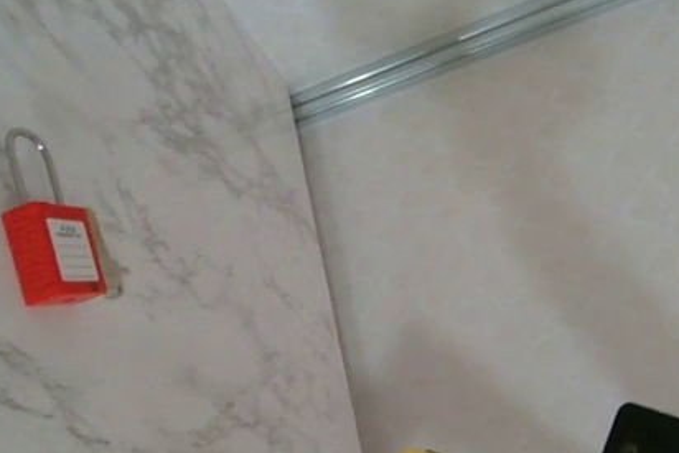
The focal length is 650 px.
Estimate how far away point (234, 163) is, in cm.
60.3
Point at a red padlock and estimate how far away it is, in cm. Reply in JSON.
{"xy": [50, 233], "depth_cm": 29.6}
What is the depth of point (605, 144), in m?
0.764
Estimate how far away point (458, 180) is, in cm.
81.8
